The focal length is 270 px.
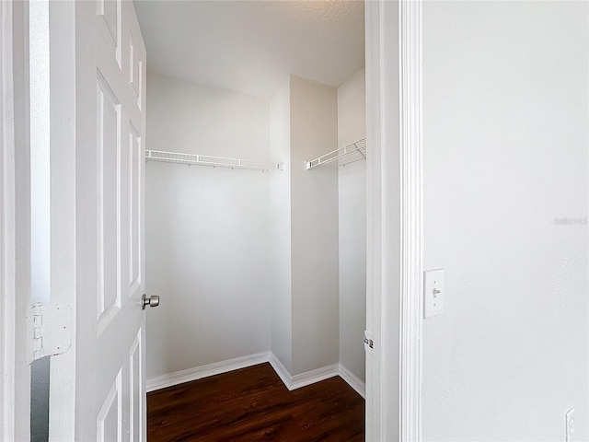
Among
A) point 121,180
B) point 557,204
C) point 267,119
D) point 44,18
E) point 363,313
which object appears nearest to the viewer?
point 44,18

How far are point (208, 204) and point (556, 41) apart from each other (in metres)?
2.14

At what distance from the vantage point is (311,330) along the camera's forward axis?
7.09 ft

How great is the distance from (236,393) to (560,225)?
2.14 metres

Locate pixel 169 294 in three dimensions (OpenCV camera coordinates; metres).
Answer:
(-0.98, 0.58, 2.09)

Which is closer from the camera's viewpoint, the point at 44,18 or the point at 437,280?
the point at 44,18

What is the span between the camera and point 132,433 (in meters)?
0.90

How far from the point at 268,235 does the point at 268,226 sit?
8 centimetres

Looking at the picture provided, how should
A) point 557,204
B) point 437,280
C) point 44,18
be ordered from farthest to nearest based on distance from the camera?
point 557,204 > point 437,280 > point 44,18

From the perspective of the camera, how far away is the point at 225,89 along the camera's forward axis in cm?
229

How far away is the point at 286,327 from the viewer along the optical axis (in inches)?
84.4

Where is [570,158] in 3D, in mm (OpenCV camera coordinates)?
(1048, -236, 1009)

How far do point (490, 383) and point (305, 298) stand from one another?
1.40 metres

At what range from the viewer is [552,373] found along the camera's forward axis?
3.24ft

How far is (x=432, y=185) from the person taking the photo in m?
0.67

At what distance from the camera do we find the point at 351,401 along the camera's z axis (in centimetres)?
188

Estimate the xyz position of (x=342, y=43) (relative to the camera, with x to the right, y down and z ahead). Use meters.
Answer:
(0.32, -1.17, 1.75)

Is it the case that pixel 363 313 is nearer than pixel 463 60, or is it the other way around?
pixel 463 60

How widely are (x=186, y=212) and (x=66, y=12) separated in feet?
5.73

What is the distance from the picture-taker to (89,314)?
1.82 feet

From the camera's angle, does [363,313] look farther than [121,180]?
Yes

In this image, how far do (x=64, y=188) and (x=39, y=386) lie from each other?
1.24ft

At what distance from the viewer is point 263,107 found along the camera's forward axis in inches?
95.8
